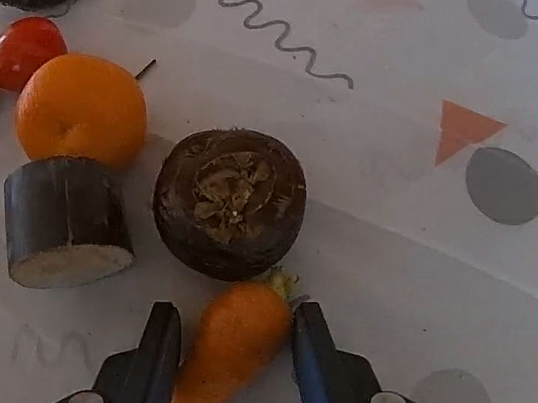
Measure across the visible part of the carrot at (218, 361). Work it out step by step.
True span: about 1.8 cm
Endpoints: (194, 337), (245, 387)
Span in pixels = sqrt((245 - 194)^2 + (387 - 337)^2) = 71 px
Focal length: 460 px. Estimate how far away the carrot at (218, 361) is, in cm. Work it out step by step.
Depth = focal length * true span / span in pixels = 460 * 1.8 / 71 = 11.7 cm
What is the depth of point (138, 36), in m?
0.17
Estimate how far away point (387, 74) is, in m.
0.16
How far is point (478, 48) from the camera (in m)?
0.16
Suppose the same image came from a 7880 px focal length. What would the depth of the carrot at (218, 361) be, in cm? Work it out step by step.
Depth = focal length * true span / span in pixels = 7880 * 1.8 / 71 = 199.8 cm
